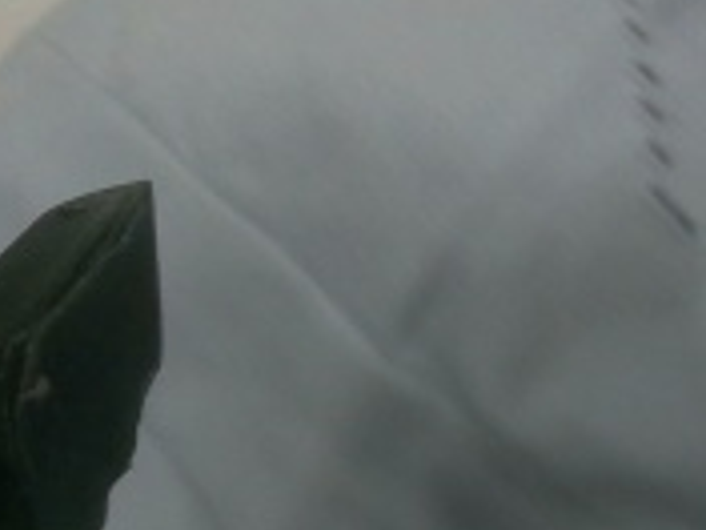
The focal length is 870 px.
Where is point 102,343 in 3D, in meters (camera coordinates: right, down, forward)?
(-0.024, 0.007, 0.083)

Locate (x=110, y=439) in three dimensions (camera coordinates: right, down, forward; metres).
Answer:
(-0.023, 0.016, 0.085)

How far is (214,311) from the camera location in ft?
0.610

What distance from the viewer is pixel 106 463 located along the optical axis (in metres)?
0.084

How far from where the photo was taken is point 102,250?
85 mm

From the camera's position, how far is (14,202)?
0.203m

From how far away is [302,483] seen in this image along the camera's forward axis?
177 millimetres

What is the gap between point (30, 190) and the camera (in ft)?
0.662

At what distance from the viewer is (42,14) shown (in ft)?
0.828

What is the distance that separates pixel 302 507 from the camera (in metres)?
0.176

